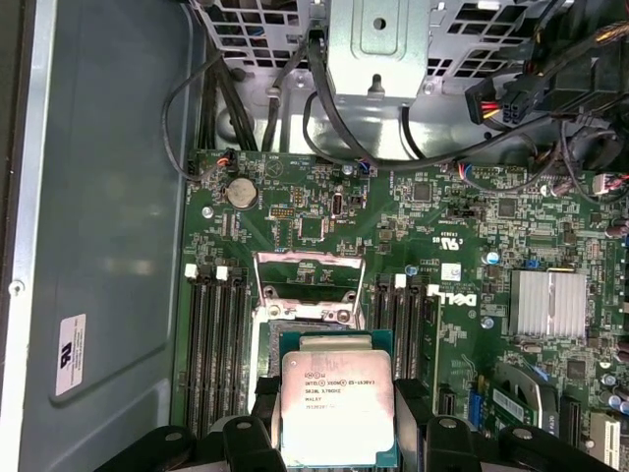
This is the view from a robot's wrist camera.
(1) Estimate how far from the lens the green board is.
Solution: Approximately 264 millimetres.
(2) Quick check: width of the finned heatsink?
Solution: I'd say 46 millimetres.
